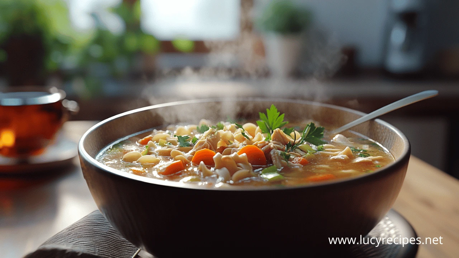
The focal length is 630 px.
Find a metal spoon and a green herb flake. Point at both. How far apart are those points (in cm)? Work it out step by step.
Metal spoon: at (388, 109), depth ≈ 39.6 cm
Green herb flake: at (270, 120), depth ≈ 40.0 cm
Offset across the image ≈ 7.4 cm
Depth offset = 40.0 - 39.6 = 0.4 cm
Distance = sqrt(offset across the image^2 + depth offset^2) = sqrt(7.4^2 + 0.4^2) = 7.4 cm
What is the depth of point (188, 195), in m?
0.280
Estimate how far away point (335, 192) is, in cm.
28.1
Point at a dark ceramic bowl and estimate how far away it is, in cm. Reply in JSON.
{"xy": [239, 206], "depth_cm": 27.9}
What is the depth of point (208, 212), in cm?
28.1
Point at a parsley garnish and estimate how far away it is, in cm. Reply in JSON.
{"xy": [308, 137], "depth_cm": 39.0}
